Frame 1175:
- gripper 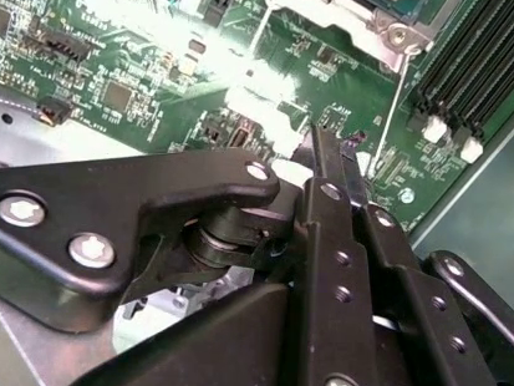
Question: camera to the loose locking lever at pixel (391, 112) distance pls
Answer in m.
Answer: 0.223 metres

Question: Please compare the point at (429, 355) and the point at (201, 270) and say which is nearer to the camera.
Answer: the point at (429, 355)

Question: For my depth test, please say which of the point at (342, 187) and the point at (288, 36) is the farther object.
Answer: the point at (288, 36)

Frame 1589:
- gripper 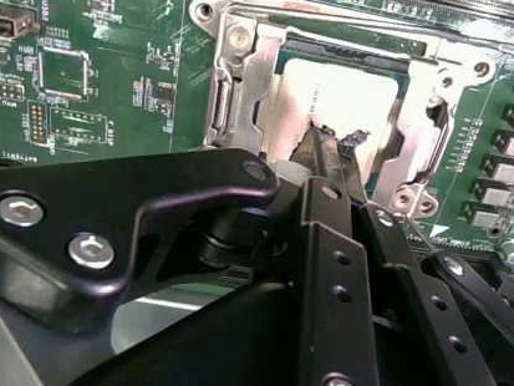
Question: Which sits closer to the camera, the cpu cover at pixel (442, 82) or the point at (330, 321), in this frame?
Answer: the point at (330, 321)

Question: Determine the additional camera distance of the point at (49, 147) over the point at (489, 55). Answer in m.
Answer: 0.028 metres

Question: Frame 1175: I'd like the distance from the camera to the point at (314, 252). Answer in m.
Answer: 0.092 metres

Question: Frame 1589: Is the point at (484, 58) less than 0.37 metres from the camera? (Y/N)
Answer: Y

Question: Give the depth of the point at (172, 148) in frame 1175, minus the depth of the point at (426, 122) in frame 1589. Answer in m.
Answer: 0.085 metres

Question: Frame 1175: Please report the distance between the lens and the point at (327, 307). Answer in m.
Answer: 0.078 metres

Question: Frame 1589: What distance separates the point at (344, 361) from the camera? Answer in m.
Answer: 0.071 metres

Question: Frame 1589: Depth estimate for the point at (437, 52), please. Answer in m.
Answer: 0.158 metres

